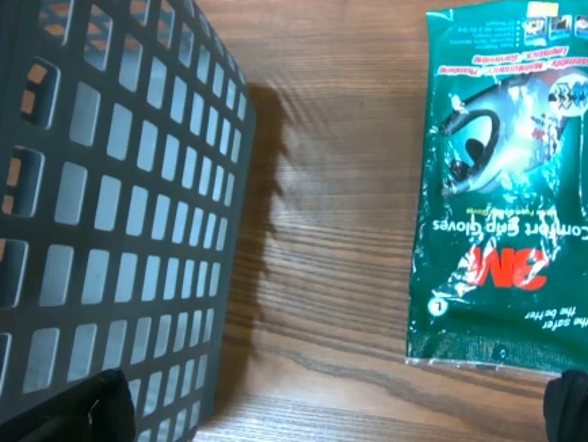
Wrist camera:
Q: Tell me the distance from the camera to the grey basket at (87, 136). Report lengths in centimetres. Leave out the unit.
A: 19.7
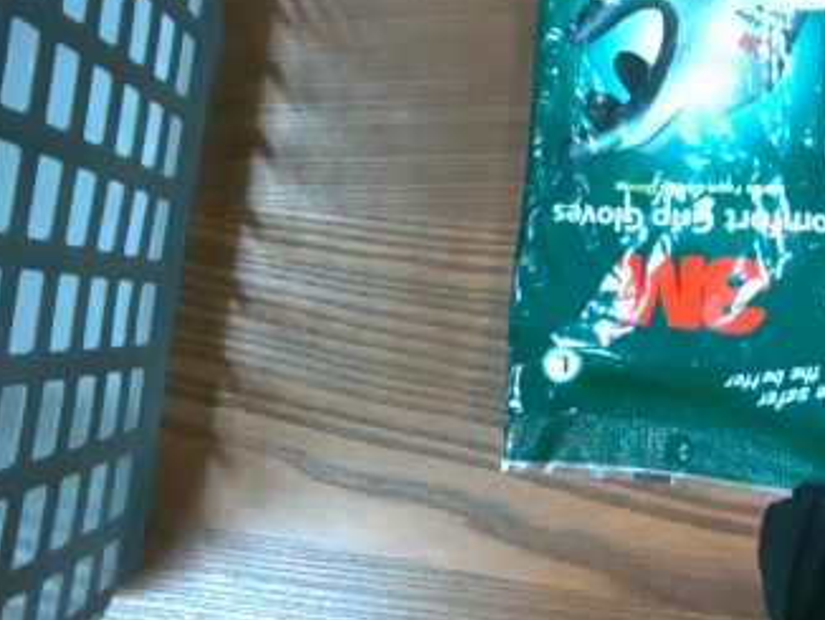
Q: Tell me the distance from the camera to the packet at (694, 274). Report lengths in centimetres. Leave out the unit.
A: 33.2
